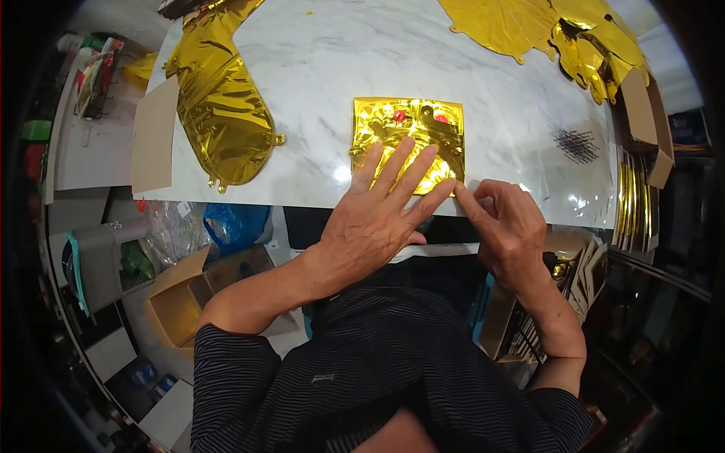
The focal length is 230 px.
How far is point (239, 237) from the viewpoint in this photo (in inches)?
26.75

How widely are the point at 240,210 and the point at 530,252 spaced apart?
0.753 m

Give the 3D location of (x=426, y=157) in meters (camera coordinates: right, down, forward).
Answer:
(0.068, -0.069, 0.249)

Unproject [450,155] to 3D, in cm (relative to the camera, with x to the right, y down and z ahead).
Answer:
(9.7, -7.2, 24.9)

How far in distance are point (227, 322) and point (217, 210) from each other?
1.537 ft

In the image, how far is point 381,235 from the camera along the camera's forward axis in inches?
9.63

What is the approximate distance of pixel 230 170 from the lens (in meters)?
0.271

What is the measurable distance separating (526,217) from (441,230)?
326mm

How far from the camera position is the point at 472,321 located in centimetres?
59.2

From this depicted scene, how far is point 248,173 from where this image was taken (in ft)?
0.881

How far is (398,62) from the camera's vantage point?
0.246m

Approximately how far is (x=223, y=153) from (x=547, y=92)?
0.485 m

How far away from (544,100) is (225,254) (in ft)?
3.083

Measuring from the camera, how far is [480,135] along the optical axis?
250 mm

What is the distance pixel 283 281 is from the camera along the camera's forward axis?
0.256 meters

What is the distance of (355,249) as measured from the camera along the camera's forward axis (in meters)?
0.246

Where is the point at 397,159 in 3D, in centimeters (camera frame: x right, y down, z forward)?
(3.4, -6.5, 24.9)

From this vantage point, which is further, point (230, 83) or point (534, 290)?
point (230, 83)

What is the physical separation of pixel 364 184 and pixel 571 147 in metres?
0.327
